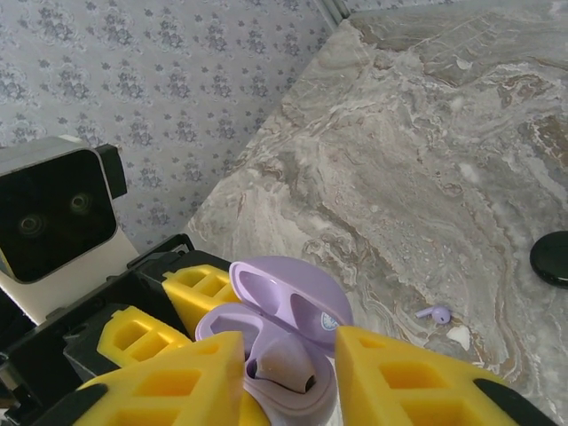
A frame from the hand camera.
How far into the scene is the spot at [530, 247], counting from the camera (cm)?
31.4
How far away from the viewer does the table located at [426, 160] sit (cm)?
42.9
the camera and the black round puck located at [552, 259] more than 13 cm apart?
yes
